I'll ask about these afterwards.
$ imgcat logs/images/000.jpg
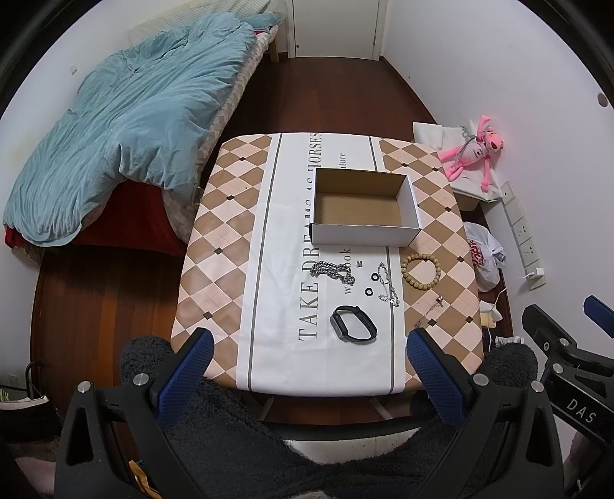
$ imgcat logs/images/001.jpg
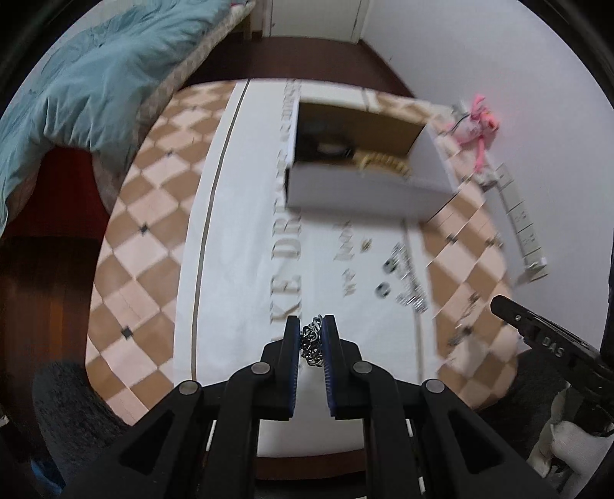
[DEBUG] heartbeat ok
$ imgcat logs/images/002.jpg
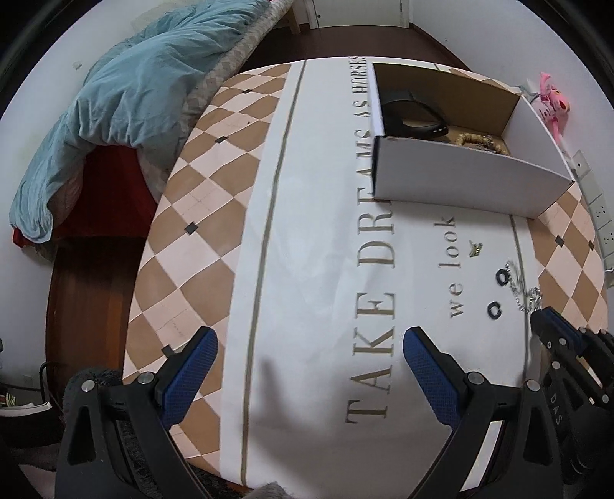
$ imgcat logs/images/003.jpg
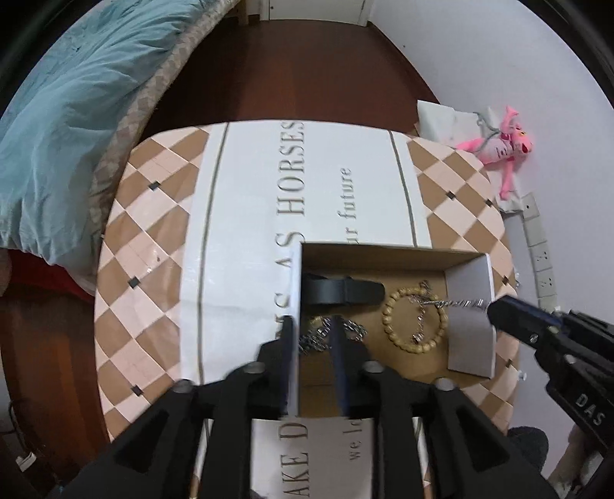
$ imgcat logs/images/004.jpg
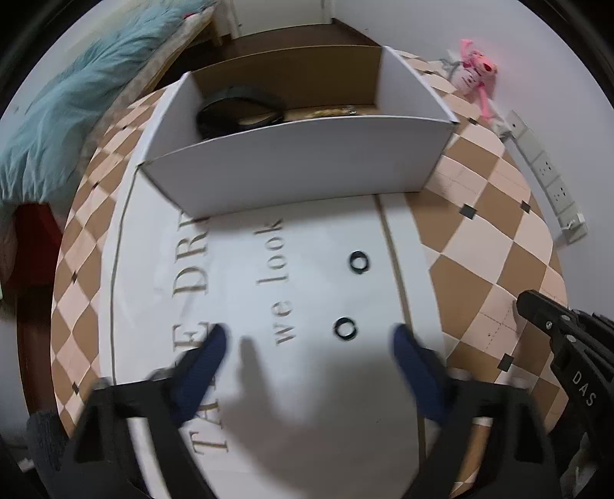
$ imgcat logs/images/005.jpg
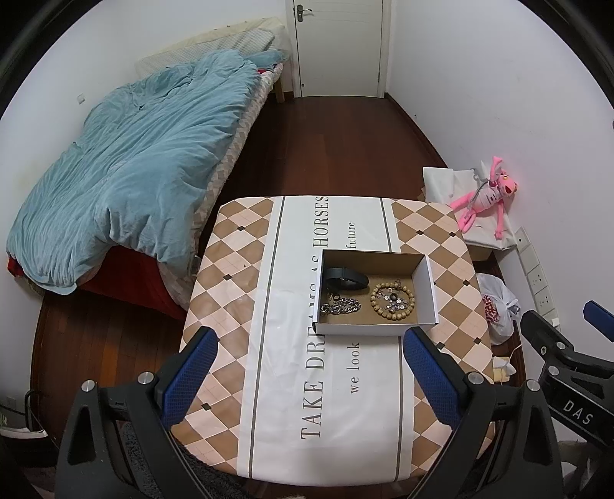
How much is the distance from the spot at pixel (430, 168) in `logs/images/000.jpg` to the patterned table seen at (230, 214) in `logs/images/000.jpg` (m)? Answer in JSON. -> {"value_m": 0.48}
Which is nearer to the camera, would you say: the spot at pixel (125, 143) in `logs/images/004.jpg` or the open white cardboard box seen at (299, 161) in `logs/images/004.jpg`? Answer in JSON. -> {"value": "open white cardboard box seen at (299, 161) in `logs/images/004.jpg`"}
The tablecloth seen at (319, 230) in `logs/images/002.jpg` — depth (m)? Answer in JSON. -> {"value_m": 0.19}
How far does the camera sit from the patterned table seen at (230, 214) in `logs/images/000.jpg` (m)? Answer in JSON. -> {"value_m": 0.45}
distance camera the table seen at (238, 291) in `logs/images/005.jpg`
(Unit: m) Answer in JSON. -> {"value_m": 0.42}
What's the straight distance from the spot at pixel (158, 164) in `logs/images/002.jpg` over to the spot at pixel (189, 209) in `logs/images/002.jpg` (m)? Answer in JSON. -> {"value_m": 0.18}
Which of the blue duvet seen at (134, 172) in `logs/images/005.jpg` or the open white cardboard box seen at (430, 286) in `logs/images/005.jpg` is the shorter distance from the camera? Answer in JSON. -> {"value": "open white cardboard box"}
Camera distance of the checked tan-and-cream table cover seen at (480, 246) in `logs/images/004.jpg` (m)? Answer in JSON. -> {"value_m": 0.14}
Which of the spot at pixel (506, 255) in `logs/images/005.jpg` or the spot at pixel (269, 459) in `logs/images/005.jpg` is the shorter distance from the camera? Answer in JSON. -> {"value": "spot at pixel (269, 459) in `logs/images/005.jpg`"}
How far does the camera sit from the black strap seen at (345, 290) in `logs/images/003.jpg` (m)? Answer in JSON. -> {"value_m": 0.17}
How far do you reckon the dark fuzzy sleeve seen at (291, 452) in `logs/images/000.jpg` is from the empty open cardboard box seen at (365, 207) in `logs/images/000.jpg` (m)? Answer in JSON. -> {"value_m": 0.46}
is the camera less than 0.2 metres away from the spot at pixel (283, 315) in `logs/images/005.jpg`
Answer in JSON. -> {"value": false}
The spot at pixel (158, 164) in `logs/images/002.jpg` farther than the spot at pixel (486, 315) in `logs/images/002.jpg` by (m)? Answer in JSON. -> {"value_m": 0.16}
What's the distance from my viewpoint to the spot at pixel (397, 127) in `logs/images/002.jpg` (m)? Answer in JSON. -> {"value_m": 0.19}
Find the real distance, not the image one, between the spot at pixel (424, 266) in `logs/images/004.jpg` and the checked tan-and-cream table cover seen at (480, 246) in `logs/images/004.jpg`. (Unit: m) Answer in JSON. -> {"value_m": 0.06}
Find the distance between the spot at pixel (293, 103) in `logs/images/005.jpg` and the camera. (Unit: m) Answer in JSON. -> {"value_m": 1.92}
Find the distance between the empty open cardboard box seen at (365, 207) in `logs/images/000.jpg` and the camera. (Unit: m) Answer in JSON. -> {"value_m": 0.45}
